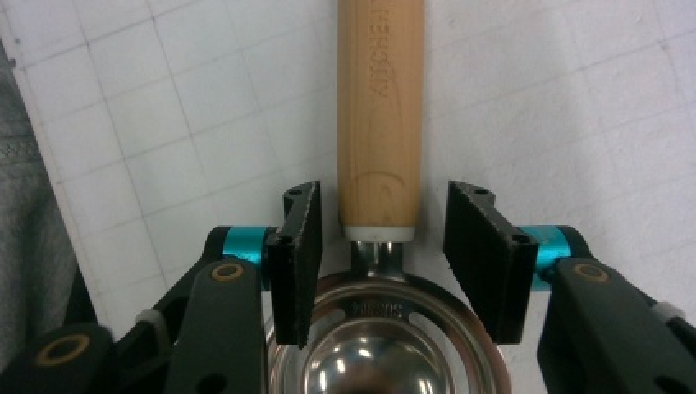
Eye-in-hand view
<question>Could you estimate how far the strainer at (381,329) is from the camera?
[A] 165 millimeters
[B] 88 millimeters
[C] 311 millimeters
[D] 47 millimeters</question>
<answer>[B]</answer>
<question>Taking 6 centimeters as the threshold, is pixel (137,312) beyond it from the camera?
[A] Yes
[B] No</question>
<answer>[A]</answer>
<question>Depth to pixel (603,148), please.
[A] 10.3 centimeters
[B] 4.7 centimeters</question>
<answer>[A]</answer>
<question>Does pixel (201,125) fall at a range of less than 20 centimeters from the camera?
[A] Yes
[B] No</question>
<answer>[A]</answer>
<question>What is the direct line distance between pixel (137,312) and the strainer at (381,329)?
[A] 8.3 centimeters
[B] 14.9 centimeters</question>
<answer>[A]</answer>
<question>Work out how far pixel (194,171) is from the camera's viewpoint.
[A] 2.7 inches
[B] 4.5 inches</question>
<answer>[B]</answer>
